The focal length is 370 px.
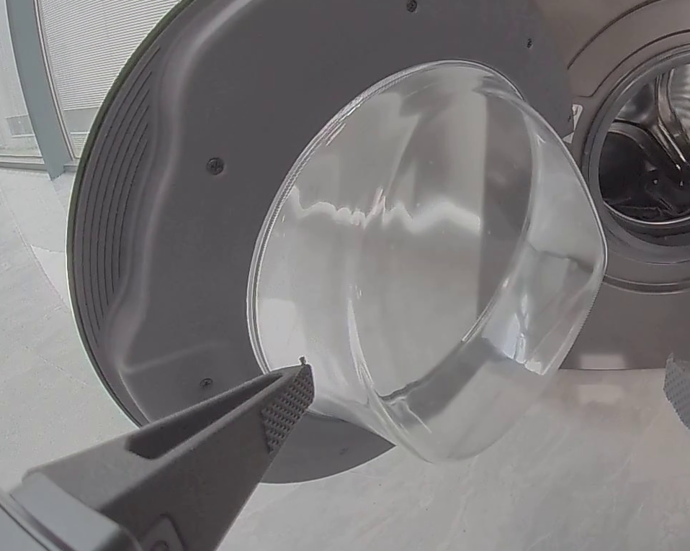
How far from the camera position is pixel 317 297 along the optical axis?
201 millimetres

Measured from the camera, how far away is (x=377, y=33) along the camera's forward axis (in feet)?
0.539

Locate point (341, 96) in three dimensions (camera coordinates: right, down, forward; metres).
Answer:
(-0.005, -0.087, 0.175)

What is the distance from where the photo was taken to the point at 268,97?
0.157 meters

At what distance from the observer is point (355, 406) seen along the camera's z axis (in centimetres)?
21.8

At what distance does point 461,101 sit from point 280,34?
124 mm

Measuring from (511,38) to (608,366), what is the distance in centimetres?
66.4

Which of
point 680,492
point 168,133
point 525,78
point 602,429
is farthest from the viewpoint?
point 602,429

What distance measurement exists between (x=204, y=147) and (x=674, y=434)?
0.793 metres

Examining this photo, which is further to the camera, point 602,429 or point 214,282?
point 602,429

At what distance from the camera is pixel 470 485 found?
0.568 m

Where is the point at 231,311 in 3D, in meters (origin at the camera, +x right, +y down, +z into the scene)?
(-0.059, 0.020, 0.206)

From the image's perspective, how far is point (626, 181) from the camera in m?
0.601

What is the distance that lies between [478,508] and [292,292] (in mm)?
537

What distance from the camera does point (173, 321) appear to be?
0.188 metres

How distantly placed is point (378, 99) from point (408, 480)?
1.985ft

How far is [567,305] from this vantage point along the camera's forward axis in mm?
296

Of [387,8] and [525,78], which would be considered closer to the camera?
[387,8]

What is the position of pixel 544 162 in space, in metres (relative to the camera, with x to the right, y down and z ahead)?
(0.154, -0.086, 0.255)

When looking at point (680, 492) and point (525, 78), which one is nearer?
point (525, 78)

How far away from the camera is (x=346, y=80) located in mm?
172

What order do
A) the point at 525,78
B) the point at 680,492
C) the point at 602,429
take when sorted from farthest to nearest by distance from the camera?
the point at 602,429, the point at 680,492, the point at 525,78

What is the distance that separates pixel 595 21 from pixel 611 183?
46.8 centimetres
